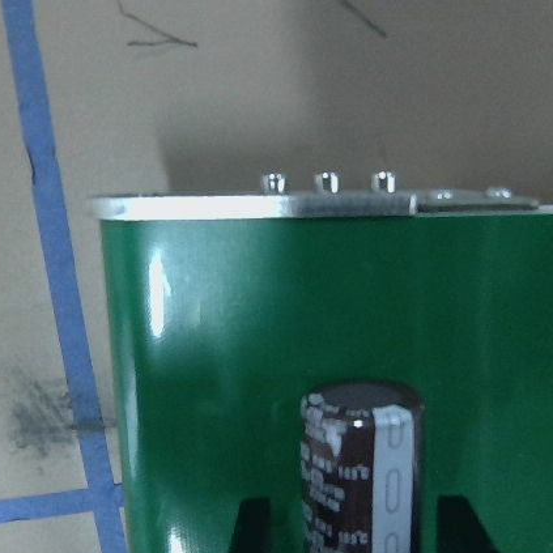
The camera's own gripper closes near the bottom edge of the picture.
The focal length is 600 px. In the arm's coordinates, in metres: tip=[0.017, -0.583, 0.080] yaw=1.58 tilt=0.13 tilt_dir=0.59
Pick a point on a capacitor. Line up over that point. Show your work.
Capacitor: pixel (361, 425)
Spot straight below the gripper: (352, 532)
Gap right in the picture ≈ 0.000 m
Gap up in the picture ≈ 0.036 m
Picture right, in the arm's axes = (cos(yaw), sin(yaw)) = (cos(1.58), sin(1.58)) = (-0.009, 1.000)
Picture up, in the arm's axes = (-sin(yaw), cos(yaw)) = (-1.000, -0.009)
Move = gap right · picture right + gap up · picture up = 0.000 · (-0.009, 1.000) + 0.036 · (-1.000, -0.009) = (-0.036, 0.000) m
Target = tip + move = (0.017, -0.583) + (-0.036, 0.000) = (-0.019, -0.583) m
Length of the move = √((-0.036)² + 0.000²) = 0.036 m
Lined up already (within 0.02 m)? 0.036 ≥ 0.02, so no
